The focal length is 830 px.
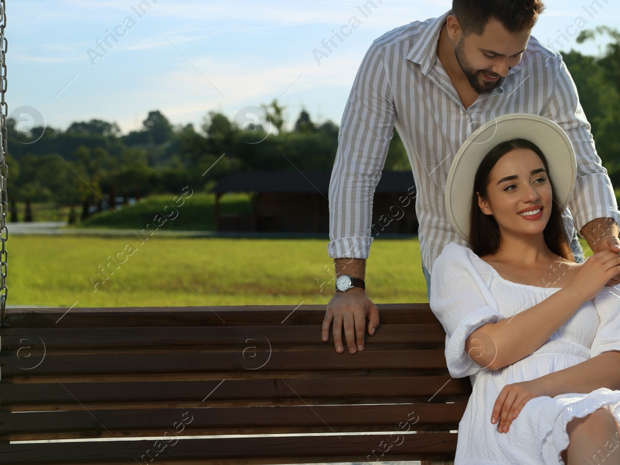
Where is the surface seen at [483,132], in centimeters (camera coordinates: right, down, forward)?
(54, -31, 257)

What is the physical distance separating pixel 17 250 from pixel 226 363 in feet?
105

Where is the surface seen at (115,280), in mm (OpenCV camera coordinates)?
(-4553, 1120, 19747)

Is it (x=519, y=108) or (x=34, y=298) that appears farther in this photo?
(x=34, y=298)

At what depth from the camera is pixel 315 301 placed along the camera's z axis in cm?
1468

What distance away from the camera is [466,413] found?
2482mm

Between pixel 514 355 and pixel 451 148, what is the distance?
2.75 ft

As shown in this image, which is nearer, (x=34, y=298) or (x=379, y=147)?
(x=379, y=147)

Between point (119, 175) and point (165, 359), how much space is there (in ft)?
217

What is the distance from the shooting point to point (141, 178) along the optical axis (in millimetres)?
66625

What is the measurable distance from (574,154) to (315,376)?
1.11 meters

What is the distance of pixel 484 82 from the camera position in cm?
264

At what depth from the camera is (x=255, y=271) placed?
2061 cm

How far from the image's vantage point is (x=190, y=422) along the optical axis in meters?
2.63

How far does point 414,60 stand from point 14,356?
64.0 inches

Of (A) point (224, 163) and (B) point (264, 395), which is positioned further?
(A) point (224, 163)

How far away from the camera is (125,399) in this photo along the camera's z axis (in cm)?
267

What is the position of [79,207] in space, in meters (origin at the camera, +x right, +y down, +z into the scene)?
(-19.98, -2.18, 73.32)

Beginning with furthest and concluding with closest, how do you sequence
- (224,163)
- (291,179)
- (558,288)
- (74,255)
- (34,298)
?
(224,163) > (291,179) > (74,255) > (34,298) > (558,288)

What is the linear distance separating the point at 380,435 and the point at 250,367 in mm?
481

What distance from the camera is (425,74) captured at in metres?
2.79

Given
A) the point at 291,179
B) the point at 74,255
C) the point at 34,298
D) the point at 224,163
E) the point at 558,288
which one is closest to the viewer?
the point at 558,288

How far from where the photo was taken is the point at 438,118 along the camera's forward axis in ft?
9.31
